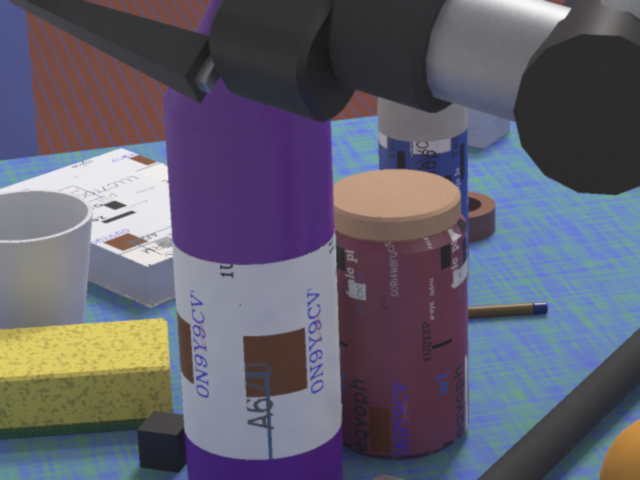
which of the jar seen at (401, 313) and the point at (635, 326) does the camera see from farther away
My answer is the point at (635, 326).
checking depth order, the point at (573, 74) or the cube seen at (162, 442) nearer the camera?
The point at (573, 74) is in front.
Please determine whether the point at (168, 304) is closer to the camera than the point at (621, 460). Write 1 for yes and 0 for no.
0
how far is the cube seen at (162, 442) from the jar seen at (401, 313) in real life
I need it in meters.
Just about 0.16 m.
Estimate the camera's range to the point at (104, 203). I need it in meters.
Depth: 1.60 m.
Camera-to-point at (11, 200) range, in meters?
1.47 m, roughly.
